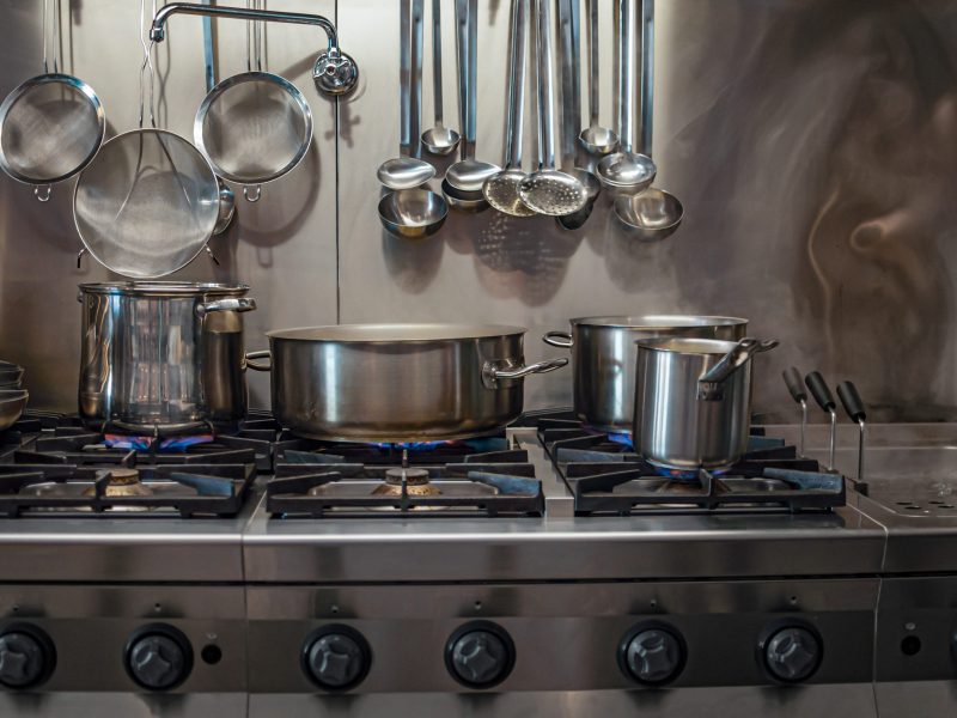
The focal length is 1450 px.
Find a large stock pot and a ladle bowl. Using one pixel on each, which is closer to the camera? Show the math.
Large stock pot: pixel (397, 379), depth: about 203.6 cm
Ladle bowl: pixel (413, 213), depth: about 245.4 cm
Comparison: 203.6 < 245.4
Closer: large stock pot
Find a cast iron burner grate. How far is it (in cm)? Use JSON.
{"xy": [683, 492], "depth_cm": 194.9}
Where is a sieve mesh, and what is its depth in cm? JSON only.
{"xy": [146, 204], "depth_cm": 238.5}
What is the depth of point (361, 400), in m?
2.041
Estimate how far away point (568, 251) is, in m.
2.499
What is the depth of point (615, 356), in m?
2.199
